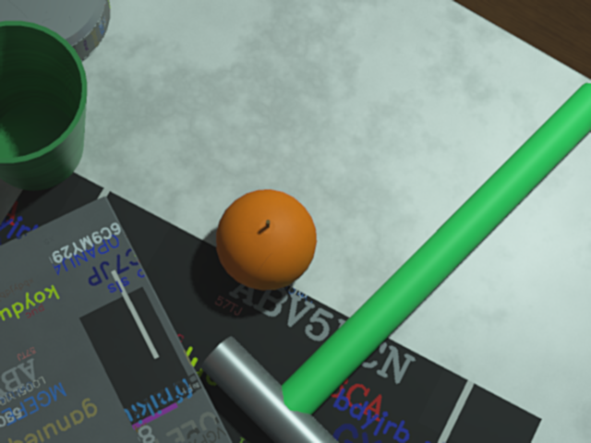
Please report the distance between the lens and the surface at (338, 221). I need it in m.
Its depth is about 0.755 m.

If you stretched a string from the surface at (300, 55) straight to the surface at (234, 274), how long would it be? I need it in m.
I'd say 0.169 m.

Compute the depth of the surface at (300, 55) in camera coordinates. I need it in m.
0.787 m or so.

Depth reading at the surface at (106, 197)? I need it in m.
Close to 0.726 m.

What's the camera depth reading for the surface at (66, 409)? I need it in m.
It's 0.687 m away.

Give me the range from the camera to the surface at (175, 1). I need it in m.
It's 0.795 m away.

